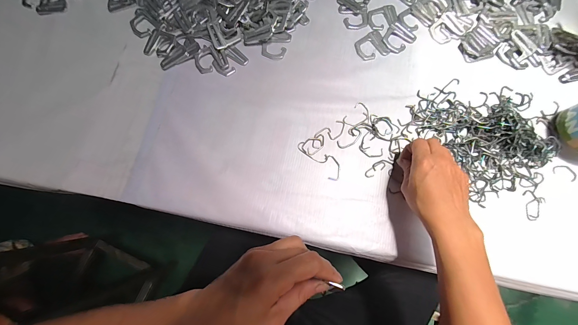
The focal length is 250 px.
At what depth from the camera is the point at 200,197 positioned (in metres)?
0.360

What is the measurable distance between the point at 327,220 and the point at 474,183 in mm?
221

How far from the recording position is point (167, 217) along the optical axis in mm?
1137

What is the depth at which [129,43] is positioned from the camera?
42.4 cm

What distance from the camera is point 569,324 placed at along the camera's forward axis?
1.087 meters

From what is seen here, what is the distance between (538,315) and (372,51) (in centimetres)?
150.5

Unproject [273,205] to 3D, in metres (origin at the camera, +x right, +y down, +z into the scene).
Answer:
(-0.022, 0.061, 0.354)

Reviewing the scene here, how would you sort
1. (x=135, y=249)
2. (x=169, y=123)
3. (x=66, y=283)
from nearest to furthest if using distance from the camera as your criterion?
(x=169, y=123)
(x=66, y=283)
(x=135, y=249)

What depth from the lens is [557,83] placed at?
1.316ft

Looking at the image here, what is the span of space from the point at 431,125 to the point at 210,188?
0.344 m

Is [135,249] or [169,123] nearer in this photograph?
[169,123]

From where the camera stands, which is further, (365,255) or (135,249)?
(135,249)

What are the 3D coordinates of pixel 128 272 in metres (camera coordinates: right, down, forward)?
(-0.643, 0.442, 1.002)

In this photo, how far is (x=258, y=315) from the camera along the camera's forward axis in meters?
0.181

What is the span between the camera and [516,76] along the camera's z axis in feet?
1.318

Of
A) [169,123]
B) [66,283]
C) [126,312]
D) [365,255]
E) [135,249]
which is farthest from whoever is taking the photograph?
[135,249]

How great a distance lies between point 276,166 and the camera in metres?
0.369

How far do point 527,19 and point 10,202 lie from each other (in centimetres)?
164.8

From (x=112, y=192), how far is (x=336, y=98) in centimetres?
36.1

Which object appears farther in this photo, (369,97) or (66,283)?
(66,283)

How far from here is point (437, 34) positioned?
422 mm

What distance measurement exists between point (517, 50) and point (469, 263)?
0.383 m

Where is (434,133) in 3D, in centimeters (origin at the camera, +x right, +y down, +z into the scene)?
(22.2, -4.4, 38.0)
